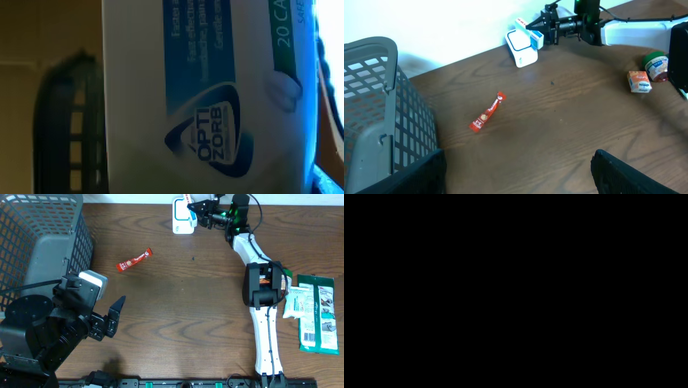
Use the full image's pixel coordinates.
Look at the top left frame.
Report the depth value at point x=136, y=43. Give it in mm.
78 mm from the camera.
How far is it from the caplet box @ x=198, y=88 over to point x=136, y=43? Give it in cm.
Just about 1.6 cm.
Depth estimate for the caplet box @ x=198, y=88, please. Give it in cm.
That's 7.7 cm.
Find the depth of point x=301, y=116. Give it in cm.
Roughly 7.6 cm from the viewpoint.
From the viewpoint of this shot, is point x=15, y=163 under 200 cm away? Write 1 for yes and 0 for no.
1
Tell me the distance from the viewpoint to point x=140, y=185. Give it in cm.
I'd say 8.0 cm.
